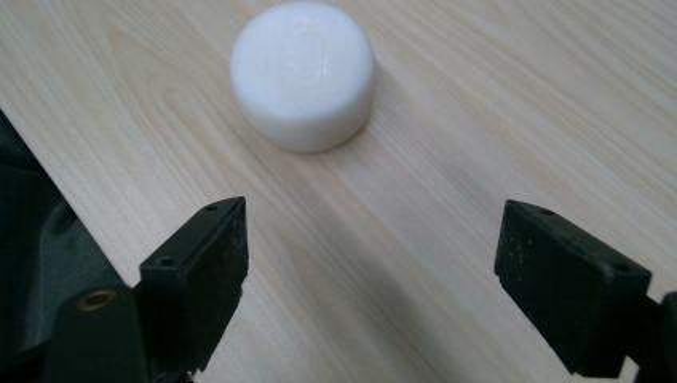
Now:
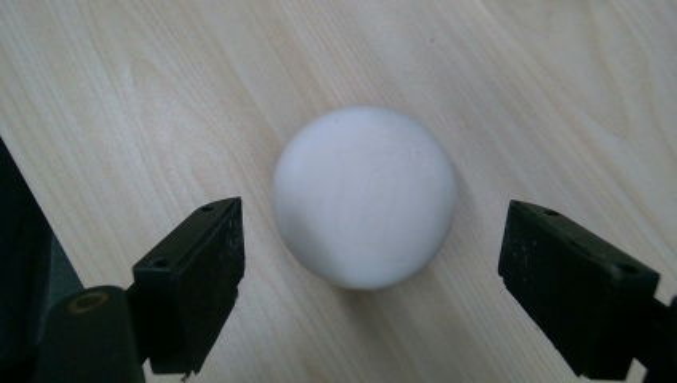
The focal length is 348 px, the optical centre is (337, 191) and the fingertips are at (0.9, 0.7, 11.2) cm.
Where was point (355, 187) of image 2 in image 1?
[292, 51]
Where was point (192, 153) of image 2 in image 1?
[165, 91]
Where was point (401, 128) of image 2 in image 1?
[318, 7]
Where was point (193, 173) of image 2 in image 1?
[169, 106]
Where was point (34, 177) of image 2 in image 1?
[39, 144]
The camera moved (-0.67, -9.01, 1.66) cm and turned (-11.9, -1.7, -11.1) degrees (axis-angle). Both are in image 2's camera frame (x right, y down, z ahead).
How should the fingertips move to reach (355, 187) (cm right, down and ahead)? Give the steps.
Match in image 1: (292, 51)
Lens distortion: small
With the camera's turn undone = (292, 51) rotated by (11.9, 1.7, 11.1) degrees = (336, -47)
Disparity in y = -47 - 187 = -234 px
Pixels from centre = -47 - 191 = -238 px
Depth = (focal length * move down - pixels from centre * move ahead) / disparity = (348 * (-9.01) - (-238) * 1.66) / (-234) = (-3135.48 - (-395.08)) / (-234) = -2740.4 / (-234) = 11.7 cm
Right of the camera = (x - centre x) * depth / focal length = (355 - 337) * 11.7 / 348 = 0.6 cm
Down from the camera = (y - centre y) * depth / focal length = (187 - 191) * 11.7 / 348 = -0.1 cm
From the fingertips = (right, down, depth) - fingertips = (0.6, -0.1, 11.7) - (0.9, 0.7, 11.2) = (-0.3, -0.8, 0.5) cm
If I closed now, would that point be between the fingertips? maybe
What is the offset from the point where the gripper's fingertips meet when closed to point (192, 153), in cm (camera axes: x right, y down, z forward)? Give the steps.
Match in image 1: (165, 91)
Lens distortion: small
With the camera's turn undone = (165, 91) rotated by (11.9, 1.7, 11.1) degrees = (193, -25)
Disparity in y = -25 - 153 = -178 px
Pixels from centre = -25 - 191 = -216 px
Depth = (focal length * move down - pixels from centre * move ahead) / disparity = (348 * (-9.01) - (-216) * 1.66) / (-178) = (-3135.48 - (-358.56)) / (-178) = -2776.92 / (-178) = 15.6 cm
Right of the camera = (x - centre x) * depth / focal length = (192 - 337) * 15.6 / 348 = -6.5 cm
Down from the camera = (y - centre y) * depth / focal length = (153 - 191) * 15.6 / 348 = -1.7 cm
From the fingertips = (right, down, depth) - fingertips = (-6.5, -1.7, 15.6) - (0.9, 0.7, 11.2) = (-7.4, -2.4, 4.4) cm
If I closed now, would that point be between the fingertips? no
